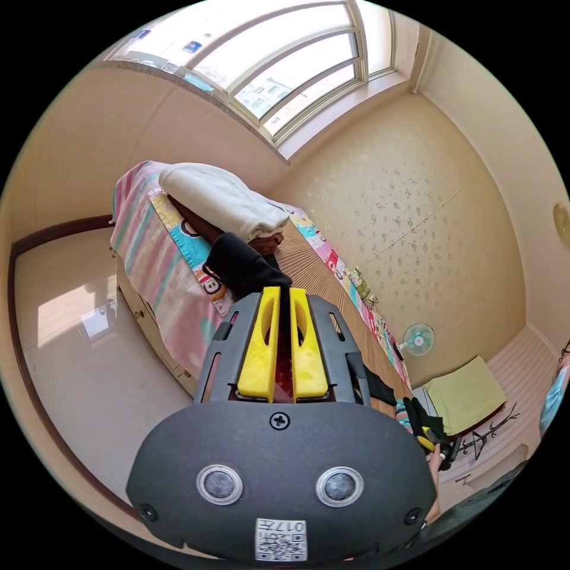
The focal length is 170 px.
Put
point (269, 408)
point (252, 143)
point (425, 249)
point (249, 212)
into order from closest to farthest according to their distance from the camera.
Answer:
point (269, 408) → point (249, 212) → point (252, 143) → point (425, 249)

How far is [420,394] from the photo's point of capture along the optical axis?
149.9 centimetres

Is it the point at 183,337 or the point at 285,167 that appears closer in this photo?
the point at 183,337

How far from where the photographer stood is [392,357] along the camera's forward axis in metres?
1.173

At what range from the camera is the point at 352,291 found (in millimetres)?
1264

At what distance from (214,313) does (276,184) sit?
1.819 meters

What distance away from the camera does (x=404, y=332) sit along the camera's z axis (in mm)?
1449

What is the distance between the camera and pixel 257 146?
0.985 metres

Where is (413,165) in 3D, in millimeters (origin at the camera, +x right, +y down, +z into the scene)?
(1286, -1276, 1120)

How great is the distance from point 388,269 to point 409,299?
41.5 centimetres

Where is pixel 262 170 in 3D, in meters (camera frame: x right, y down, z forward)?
(-0.235, -1.087, 1.280)

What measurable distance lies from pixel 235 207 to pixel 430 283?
194.7 centimetres

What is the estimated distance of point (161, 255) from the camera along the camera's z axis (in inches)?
11.19

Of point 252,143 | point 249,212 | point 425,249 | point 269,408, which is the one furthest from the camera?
point 425,249

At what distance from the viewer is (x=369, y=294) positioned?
149.6 centimetres

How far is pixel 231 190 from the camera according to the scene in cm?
33.4

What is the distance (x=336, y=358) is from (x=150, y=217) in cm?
41.3

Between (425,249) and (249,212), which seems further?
(425,249)

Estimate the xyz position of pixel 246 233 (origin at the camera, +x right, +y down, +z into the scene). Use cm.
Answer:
(-7.2, -9.9, 27.3)

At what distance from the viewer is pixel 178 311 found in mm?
305

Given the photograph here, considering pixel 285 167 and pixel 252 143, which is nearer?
pixel 252 143

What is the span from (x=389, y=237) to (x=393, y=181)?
1.927ft

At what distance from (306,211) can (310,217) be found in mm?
81
